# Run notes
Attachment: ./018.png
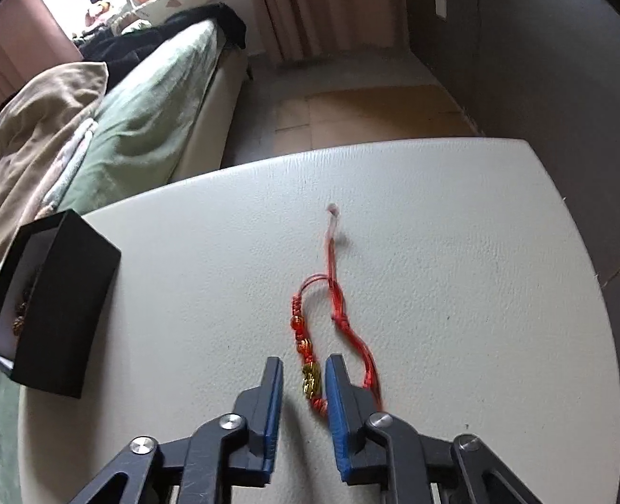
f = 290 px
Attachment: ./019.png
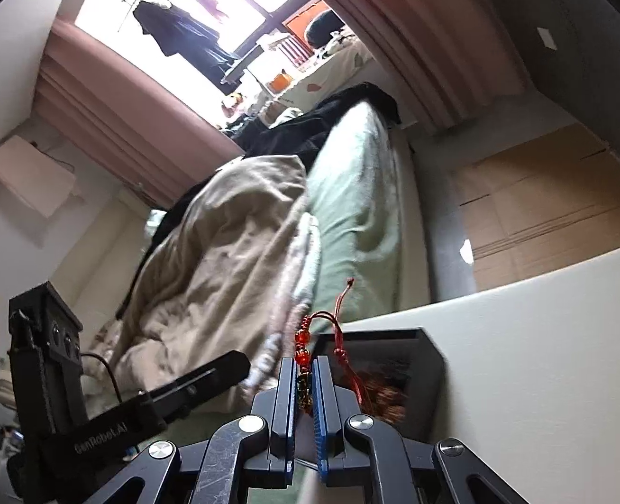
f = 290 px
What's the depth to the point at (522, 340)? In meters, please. 0.175
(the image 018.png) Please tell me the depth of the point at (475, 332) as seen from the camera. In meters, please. 0.114
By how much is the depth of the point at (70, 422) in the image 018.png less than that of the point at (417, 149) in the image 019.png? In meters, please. 1.290
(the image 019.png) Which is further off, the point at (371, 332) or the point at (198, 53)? point at (198, 53)
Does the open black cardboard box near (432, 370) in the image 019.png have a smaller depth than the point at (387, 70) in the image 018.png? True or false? true
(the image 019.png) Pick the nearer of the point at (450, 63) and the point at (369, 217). point at (369, 217)
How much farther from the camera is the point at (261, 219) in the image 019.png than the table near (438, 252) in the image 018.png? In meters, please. 0.426
